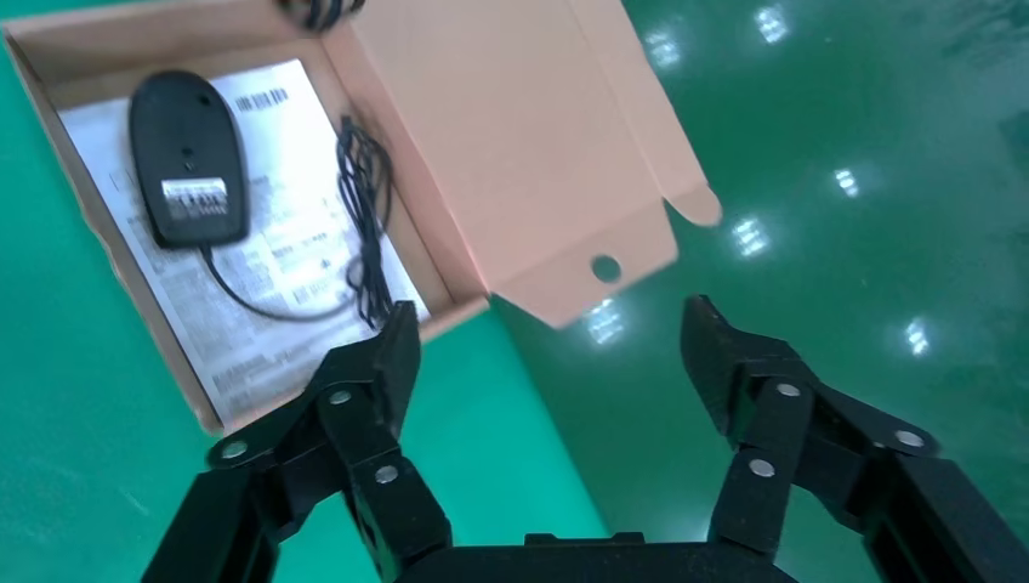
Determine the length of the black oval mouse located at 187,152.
110 millimetres.
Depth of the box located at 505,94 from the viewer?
407 millimetres.
